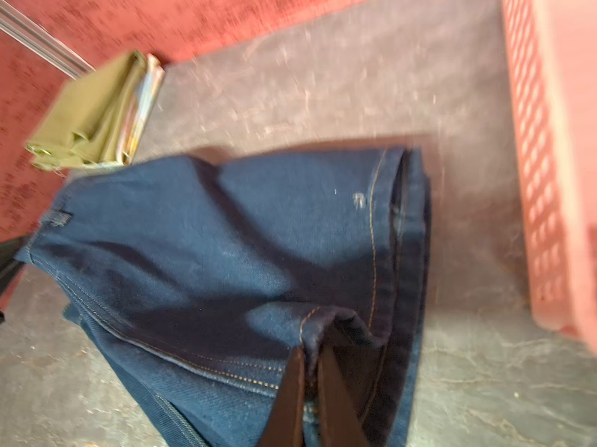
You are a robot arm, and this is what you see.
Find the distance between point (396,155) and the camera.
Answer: It's 19.1 cm away.
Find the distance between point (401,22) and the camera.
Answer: It's 26.3 cm away.
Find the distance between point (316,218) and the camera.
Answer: It's 19.9 cm away.
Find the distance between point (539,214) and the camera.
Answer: It's 13.6 cm away.
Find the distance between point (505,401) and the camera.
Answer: It's 14.8 cm away.
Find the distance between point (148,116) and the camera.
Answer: It's 45.8 cm away.
